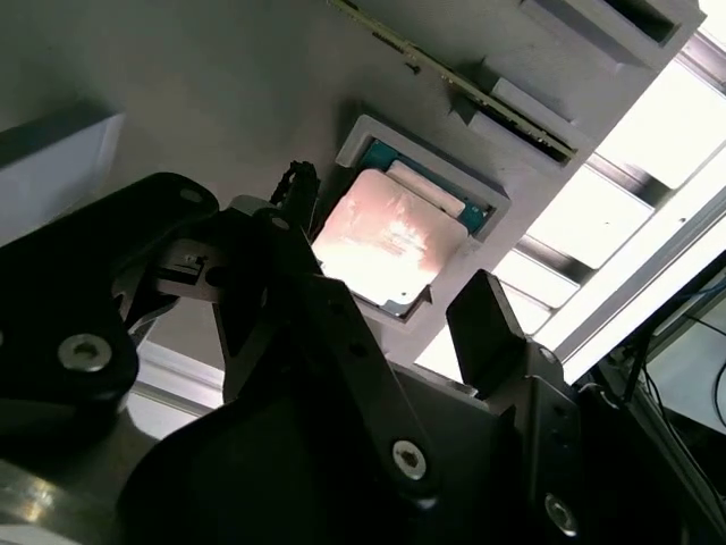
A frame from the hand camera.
Input: Please compare the point at (439, 288) and the point at (141, 273) and say which is nearer to the camera. Answer in a sentence.
Output: That would be the point at (141, 273).
Input: Straight-line distance, the point at (674, 477) to the point at (683, 318)? Roughly is fine. Tell me briefly.
Output: Approximately 47 inches.
Input: Distance between the point at (449, 268) and the point at (82, 358) please
Roughly is fine. Tell me briefly.
Output: approx 5 inches
Input: What's the straight distance from the point at (141, 273) over to the point at (691, 496)? Roughly is fine. Tell me briefly.
Output: Roughly 5 inches in a straight line.
Input: Which is closer to where the photo was taken from, the point at (82, 358) or the point at (674, 477)? Answer in a sentence.
Output: The point at (82, 358) is the nearer one.
Input: Let me know the depth of the point at (691, 496). Roughly is fine. Answer in a sentence.
Output: It's roughly 3 inches from the lens.
